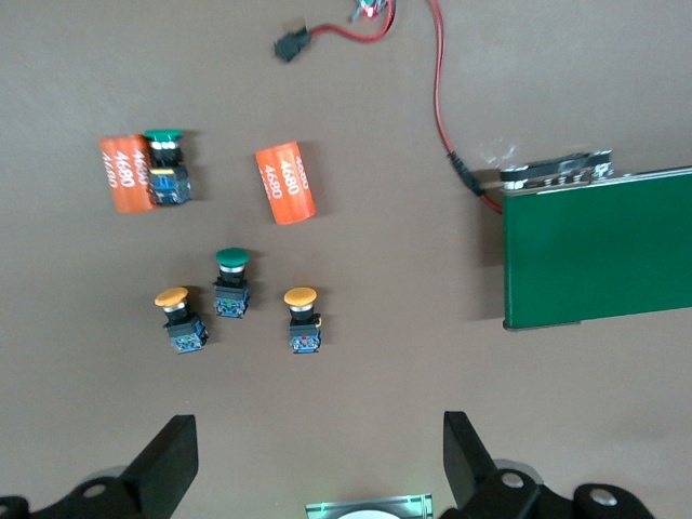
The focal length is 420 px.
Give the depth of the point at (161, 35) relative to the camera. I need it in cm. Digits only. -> 42.6
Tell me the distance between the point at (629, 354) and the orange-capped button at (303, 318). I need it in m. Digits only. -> 0.434
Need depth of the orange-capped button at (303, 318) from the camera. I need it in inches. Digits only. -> 19.9
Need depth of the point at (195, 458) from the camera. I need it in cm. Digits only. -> 15.0
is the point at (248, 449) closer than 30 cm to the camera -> no
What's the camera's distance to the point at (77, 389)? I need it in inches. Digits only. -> 22.3
